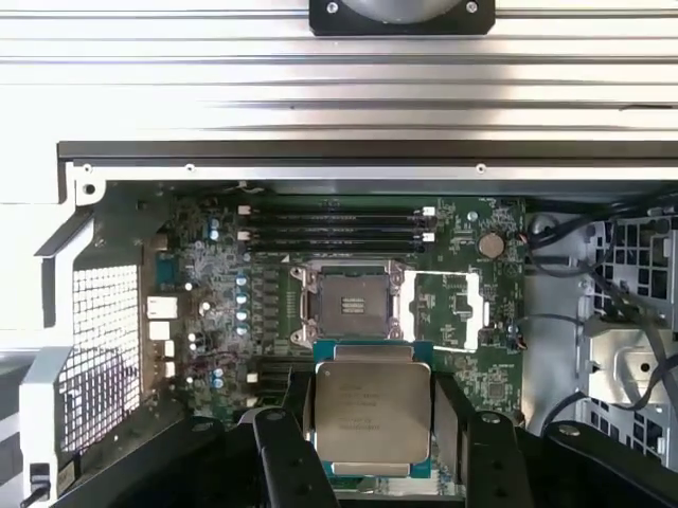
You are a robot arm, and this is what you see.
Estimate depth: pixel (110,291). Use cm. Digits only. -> 27.9
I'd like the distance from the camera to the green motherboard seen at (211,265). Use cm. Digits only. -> 35.1
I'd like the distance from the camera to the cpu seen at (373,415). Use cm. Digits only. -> 15.6
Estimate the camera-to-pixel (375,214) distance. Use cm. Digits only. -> 34.7
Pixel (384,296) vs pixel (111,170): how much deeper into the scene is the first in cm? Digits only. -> 14.8
